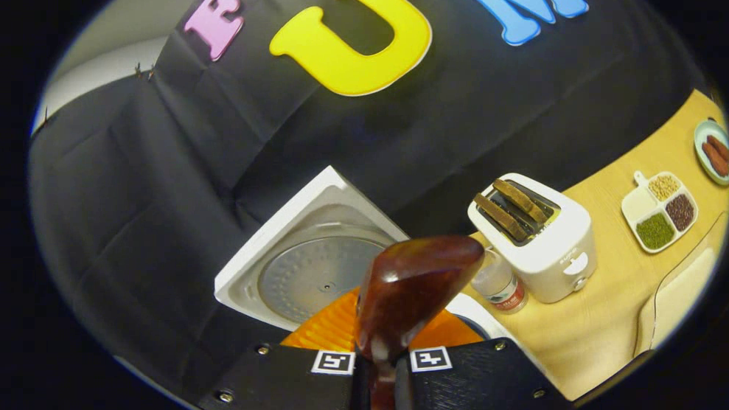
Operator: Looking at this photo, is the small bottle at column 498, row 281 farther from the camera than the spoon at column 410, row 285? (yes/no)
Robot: Yes.
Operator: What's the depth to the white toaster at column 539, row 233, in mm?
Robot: 242 millimetres.
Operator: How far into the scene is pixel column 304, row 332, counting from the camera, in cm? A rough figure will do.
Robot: 9 centimetres.
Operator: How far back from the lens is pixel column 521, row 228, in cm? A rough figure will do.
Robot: 26 centimetres.
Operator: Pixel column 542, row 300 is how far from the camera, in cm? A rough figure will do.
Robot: 28 centimetres.
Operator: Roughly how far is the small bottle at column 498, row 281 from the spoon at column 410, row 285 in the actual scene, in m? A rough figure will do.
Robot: 0.29 metres.
